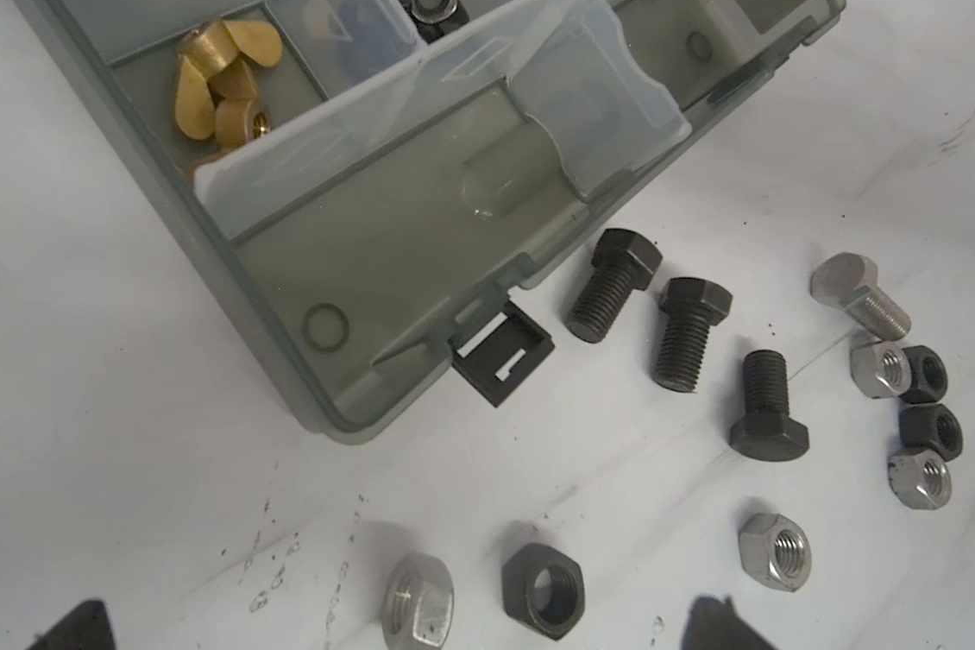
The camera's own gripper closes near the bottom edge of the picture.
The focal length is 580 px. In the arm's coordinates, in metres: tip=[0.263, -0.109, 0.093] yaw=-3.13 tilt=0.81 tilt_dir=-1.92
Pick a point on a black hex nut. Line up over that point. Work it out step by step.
Black hex nut: at (930, 381)
Going straight down, the gripper lands at: (293, 569)
Error right in the picture ≈ 0.311 m
Error up in the picture ≈ 0.065 m
Picture right, in the arm's axes = (cos(yaw), sin(yaw)) = (cos(-3.13), sin(-3.13)) = (-1.000, -0.012)
Picture up, in the arm's axes = (-sin(yaw), cos(yaw)) = (0.012, -1.000)
Move = error right * picture right + error up * picture up = 0.311 * (-1.000, -0.012) + 0.065 * (0.012, -1.000) = (-0.310, -0.069) m
Goal = tip + move = (0.263, -0.109) + (-0.310, -0.069) = (-0.047, -0.178) m
Length of the move = sqrt((-0.310)^2 + (-0.069)^2) = 0.318 m
Already lined up (within 0.02 m)? 0.318 >= 0.02, so no
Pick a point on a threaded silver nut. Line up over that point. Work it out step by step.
Threaded silver nut: at (775, 550)
Going straight down, the gripper lands at: (293, 569)
Error right in the picture ≈ 0.191 m
Error up in the picture ≈ -0.002 m
Picture right, in the arm's axes = (cos(yaw), sin(yaw)) = (cos(-3.13), sin(-3.13)) = (-1.000, -0.012)
Picture up, in the arm's axes = (-sin(yaw), cos(yaw)) = (0.012, -1.000)
Move = error right * picture right + error up * picture up = 0.191 * (-1.000, -0.012) + (-0.002) * (0.012, -1.000) = (-0.191, 0.000) m
Goal = tip + move = (0.263, -0.109) + (-0.191, 0.000) = (0.072, -0.109) m
Length of the move = sqrt((-0.191)^2 + 0.000^2) = 0.191 m
Already lined up (within 0.02 m)? 0.191 >= 0.02, so no
